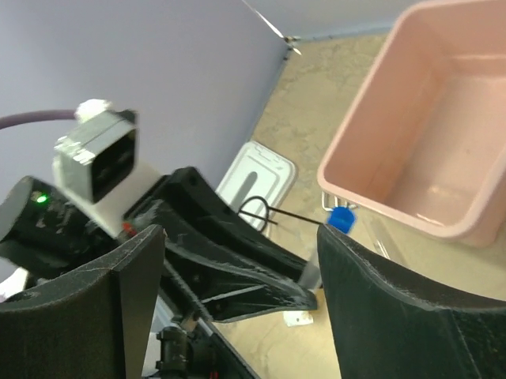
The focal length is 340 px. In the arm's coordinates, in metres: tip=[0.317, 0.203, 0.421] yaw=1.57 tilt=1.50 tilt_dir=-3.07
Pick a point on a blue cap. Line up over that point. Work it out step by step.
Blue cap: at (345, 220)
Going straight down, the gripper lands at: (499, 342)
Error right in the image ≈ 0.025 m (measured parallel to the ground, though from here the point appears left of the landing spot)
Error up in the image ≈ 0.013 m
Image right, in the arm's axes = (cos(yaw), sin(yaw)) = (cos(1.57), sin(1.57)) = (0.001, 1.000)
Image up, in the arm's axes = (-sin(yaw), cos(yaw)) = (-1.000, 0.001)
Move = error right × image right + error up × image up = 0.025 × (0.001, 1.000) + 0.013 × (-1.000, 0.001) = (-0.013, 0.025) m
Goal = tip + move = (0.317, 0.203) + (-0.013, 0.025) = (0.304, 0.228) m
Distance to move = √((-0.013)² + 0.025²) = 0.028 m
Lined up to begin with (within 0.02 m)? 0.028 ≥ 0.02, so no
